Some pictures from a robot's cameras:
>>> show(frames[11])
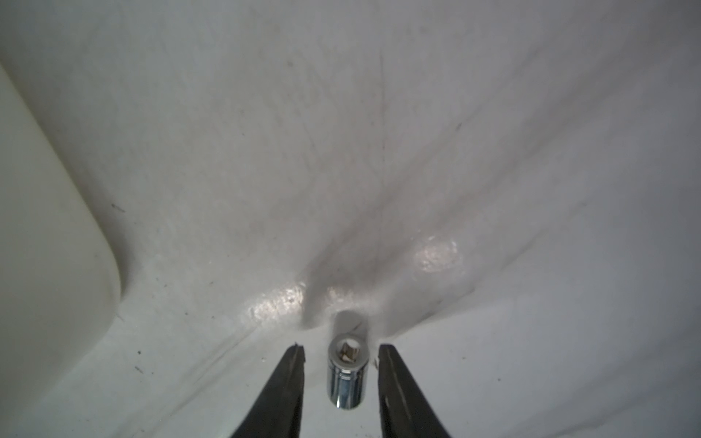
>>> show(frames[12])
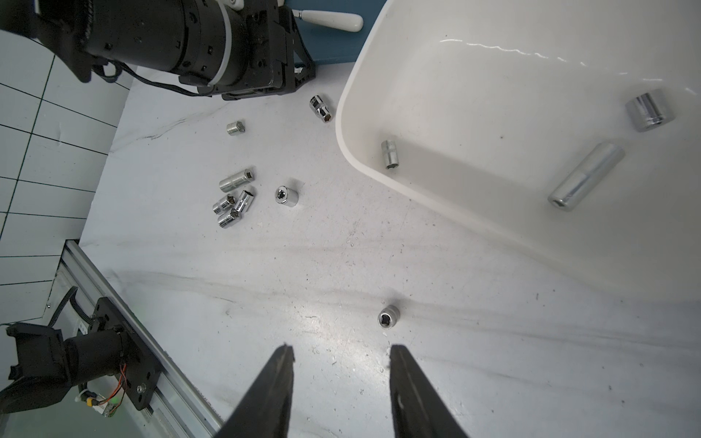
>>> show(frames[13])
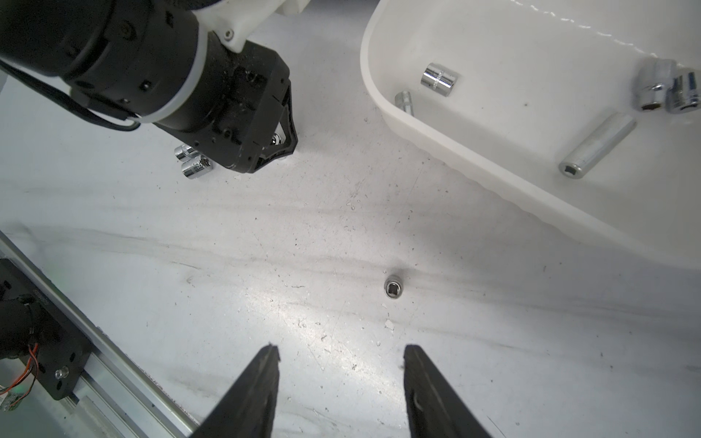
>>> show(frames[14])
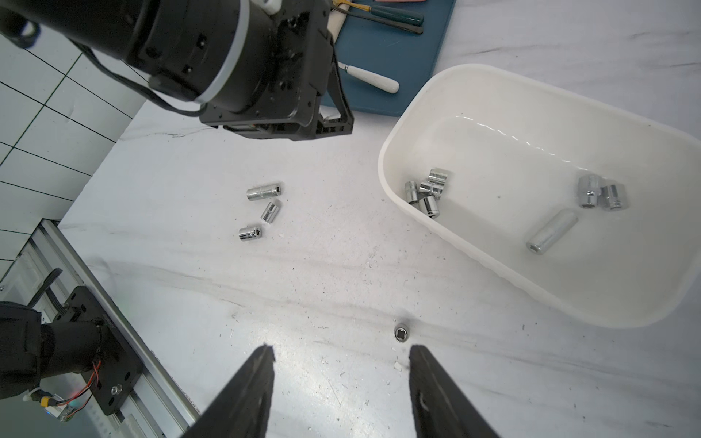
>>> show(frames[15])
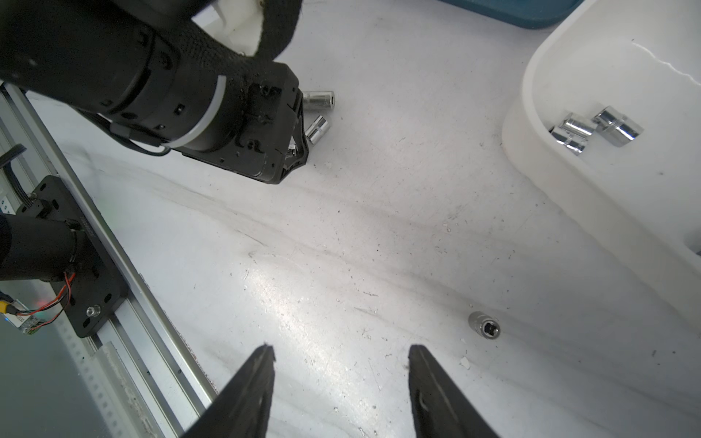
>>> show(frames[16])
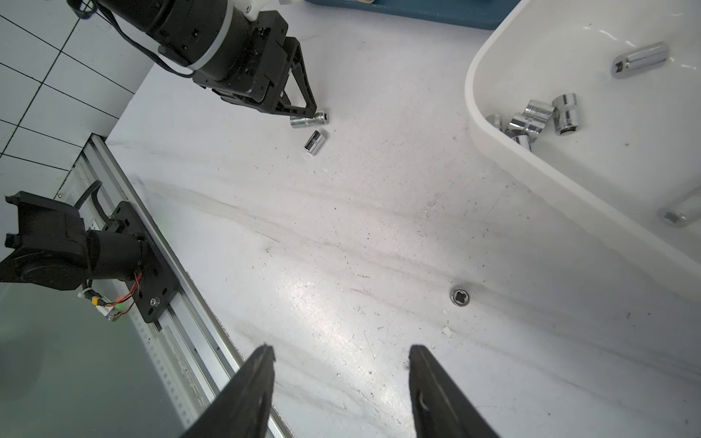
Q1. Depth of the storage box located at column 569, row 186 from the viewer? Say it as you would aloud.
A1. Sixteen centimetres.

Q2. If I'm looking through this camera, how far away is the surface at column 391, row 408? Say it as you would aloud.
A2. Twenty-three centimetres.

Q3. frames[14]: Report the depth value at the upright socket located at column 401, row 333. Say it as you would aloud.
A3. Twenty-five centimetres.

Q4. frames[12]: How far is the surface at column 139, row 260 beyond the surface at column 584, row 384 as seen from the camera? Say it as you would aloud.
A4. Twenty-four centimetres.

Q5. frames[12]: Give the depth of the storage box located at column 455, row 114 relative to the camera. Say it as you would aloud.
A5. Twenty-three centimetres.

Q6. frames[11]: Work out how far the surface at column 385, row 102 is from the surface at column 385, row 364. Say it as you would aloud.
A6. Eight centimetres.

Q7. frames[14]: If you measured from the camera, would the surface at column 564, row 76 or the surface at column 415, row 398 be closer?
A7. The surface at column 415, row 398.

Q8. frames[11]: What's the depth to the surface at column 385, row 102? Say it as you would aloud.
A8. Seven centimetres.

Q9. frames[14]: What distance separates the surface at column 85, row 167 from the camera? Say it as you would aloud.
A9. Fifty centimetres.

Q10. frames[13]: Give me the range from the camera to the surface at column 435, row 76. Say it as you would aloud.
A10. Twenty-one centimetres.

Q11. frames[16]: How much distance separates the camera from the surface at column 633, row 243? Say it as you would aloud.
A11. Fifteen centimetres.

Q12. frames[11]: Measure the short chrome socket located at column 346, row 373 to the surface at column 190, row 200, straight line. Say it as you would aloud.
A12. Eight centimetres.

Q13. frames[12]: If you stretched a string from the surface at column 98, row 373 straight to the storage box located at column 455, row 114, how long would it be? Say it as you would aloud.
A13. Fifty-six centimetres.

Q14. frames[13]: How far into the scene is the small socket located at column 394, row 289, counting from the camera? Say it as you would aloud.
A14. Twenty centimetres.

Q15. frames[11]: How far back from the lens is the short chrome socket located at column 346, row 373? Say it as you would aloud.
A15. Nine centimetres.

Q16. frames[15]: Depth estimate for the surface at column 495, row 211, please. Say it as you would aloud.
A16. Twenty-one centimetres.

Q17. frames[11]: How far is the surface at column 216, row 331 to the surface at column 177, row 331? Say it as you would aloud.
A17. Two centimetres.

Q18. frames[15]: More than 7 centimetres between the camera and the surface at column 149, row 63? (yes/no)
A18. Yes.

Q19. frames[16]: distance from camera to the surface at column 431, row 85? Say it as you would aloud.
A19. Twenty-seven centimetres.

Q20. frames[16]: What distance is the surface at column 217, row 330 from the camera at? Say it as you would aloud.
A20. Thirty-one centimetres.

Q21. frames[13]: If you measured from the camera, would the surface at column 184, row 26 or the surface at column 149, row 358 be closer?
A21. The surface at column 184, row 26.

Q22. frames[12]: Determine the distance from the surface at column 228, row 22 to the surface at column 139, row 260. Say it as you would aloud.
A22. Forty centimetres.

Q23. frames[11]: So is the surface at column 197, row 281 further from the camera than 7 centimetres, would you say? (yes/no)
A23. Yes.

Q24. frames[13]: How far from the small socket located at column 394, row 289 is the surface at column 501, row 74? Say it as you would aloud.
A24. Nineteen centimetres.

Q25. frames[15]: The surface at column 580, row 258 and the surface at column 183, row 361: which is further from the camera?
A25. The surface at column 183, row 361.

